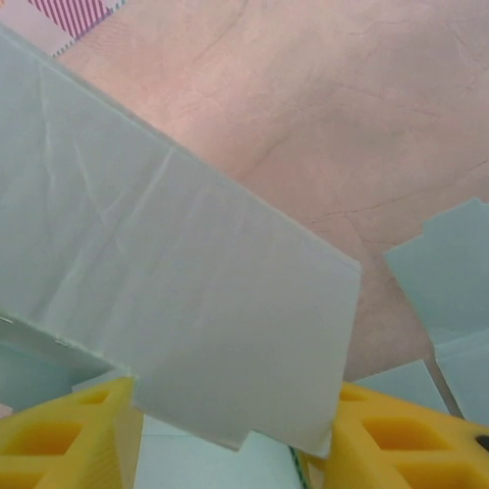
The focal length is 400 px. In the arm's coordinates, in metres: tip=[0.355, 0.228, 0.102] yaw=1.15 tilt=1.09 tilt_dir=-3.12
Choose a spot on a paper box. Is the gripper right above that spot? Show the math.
Paper box: at (148, 256)
Spot straight below the gripper: (363, 416)
Offset right in the picture ~ 0.014 m (measured in the arm's xy plane; from this camera angle, the point appears left of the landing spot)
Offset up in the picture ~ 0.018 m
Picture right, in the arm's axes = (cos(yaw), sin(yaw)) = (cos(1.15), sin(1.15)) = (0.408, 0.913)
Picture up, in the arm's axes = (-sin(yaw), cos(yaw)) = (-0.913, 0.408)
Move = offset right * picture right + offset up * picture up = 0.014 * (0.408, 0.913) + 0.018 * (-0.913, 0.408) = (-0.011, 0.020) m
New position = tip + move = (0.355, 0.228) + (-0.011, 0.020) = (0.344, 0.248) m
Length of the move = sqrt((-0.011)**2 + 0.020**2) = 0.023 m
Lined up (within 0.02 m)? 0.023 >= 0.02, so no
